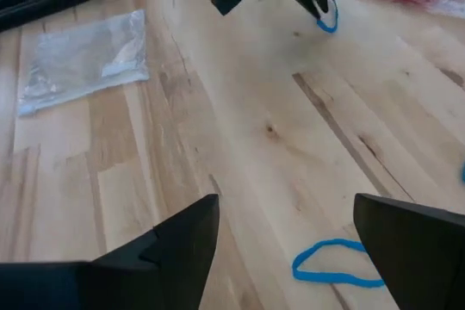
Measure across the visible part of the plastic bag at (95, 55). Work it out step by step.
Actual size: about 16.0 cm
Opposite edges: (28, 76), (145, 41)
Size in pixels = sqrt((145 - 28)^2 + (76 - 41)^2) = 122 px
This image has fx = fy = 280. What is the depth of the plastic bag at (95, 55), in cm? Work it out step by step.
Depth = focal length * actual size / size in pixels = 280 * 16.0 / 122 = 36.7 cm
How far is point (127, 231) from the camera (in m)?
0.234
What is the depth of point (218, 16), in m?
0.377
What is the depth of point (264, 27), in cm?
35.2
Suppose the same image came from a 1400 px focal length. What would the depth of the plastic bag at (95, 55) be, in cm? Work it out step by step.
Depth = focal length * actual size / size in pixels = 1400 * 16.0 / 122 = 183.6 cm
